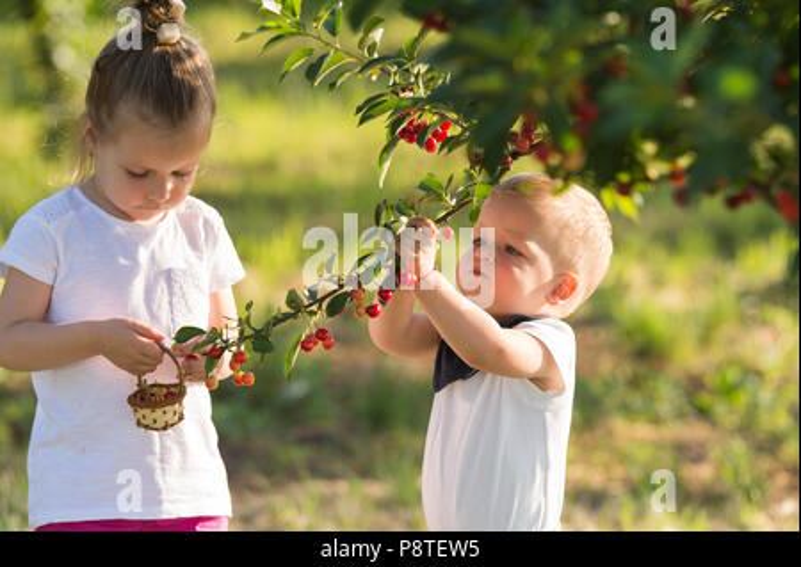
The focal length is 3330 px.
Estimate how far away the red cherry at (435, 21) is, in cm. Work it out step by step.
Edge pixels: (423, 22), (447, 22)
Physical size ≈ 2.3 cm
Size in the image = 447 - 423 = 24 px
Distance = focal length * physical size / size in the image = 3330 * 2.3 / 24 = 319.1 cm
